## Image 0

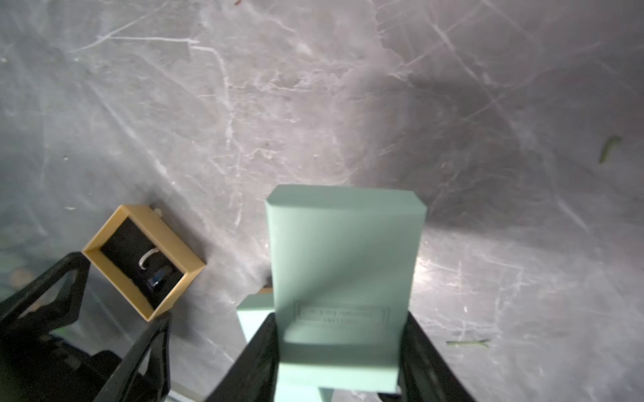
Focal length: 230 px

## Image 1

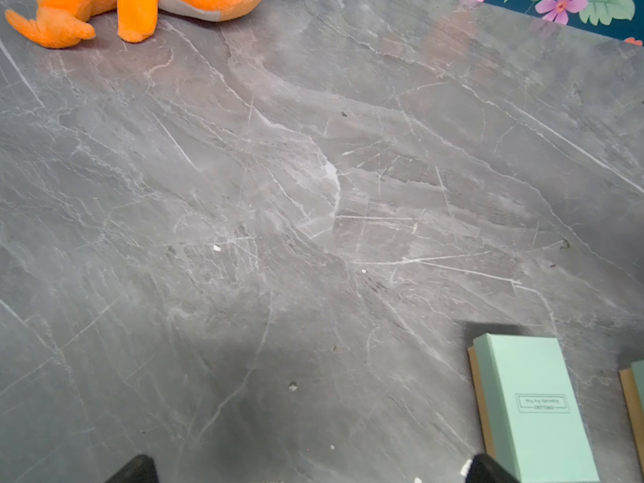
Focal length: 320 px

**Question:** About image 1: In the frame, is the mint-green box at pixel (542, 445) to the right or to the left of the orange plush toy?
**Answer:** right

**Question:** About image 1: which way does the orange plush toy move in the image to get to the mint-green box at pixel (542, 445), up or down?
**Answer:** down

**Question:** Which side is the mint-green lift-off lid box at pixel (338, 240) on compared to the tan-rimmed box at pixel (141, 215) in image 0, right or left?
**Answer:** right

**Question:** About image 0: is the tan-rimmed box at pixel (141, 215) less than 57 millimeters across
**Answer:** no

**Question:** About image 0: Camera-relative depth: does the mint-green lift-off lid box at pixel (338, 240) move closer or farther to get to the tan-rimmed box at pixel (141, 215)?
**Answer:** farther

